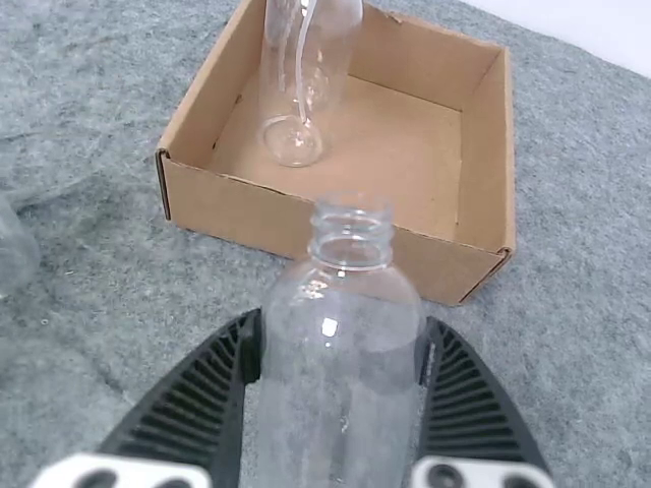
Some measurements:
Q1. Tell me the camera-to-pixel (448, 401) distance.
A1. Roughly 98 mm.

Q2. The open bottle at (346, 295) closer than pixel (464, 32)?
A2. yes

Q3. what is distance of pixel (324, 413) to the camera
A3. 123 mm from the camera.

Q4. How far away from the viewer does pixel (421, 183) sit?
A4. Approximately 280 mm.

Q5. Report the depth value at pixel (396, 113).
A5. Close to 308 mm.

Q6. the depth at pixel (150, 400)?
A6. Roughly 90 mm.

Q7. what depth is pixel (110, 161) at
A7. It's roughly 243 mm from the lens.

